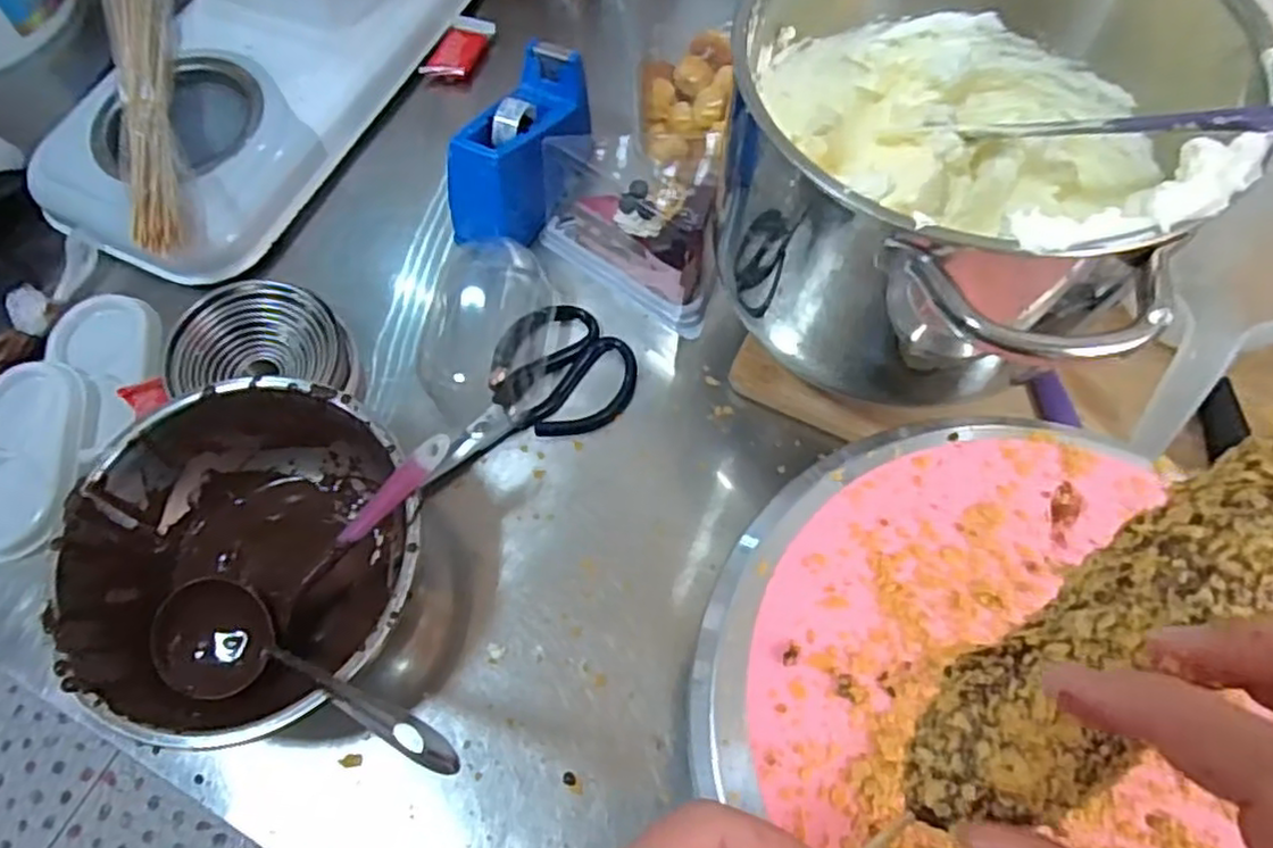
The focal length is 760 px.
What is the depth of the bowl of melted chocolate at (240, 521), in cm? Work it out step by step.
Edges: (52, 552), (420, 552)
Actual span ≈ 22.1 cm
Span in the image = 420 − 52 = 368 px
Distance from the camera = focal length × actual span / span in the image = 760 × 22.1 / 368 = 45.6 cm
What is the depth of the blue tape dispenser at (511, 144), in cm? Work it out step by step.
Edges: (564, 48), (467, 244)
Actual span ≈ 16.5 cm
Span in the image = √((564 − 467)² + (244 − 48)²) = 219 px
Distance from the camera = focal length × actual span / span in the image = 760 × 16.5 / 219 = 57.3 cm
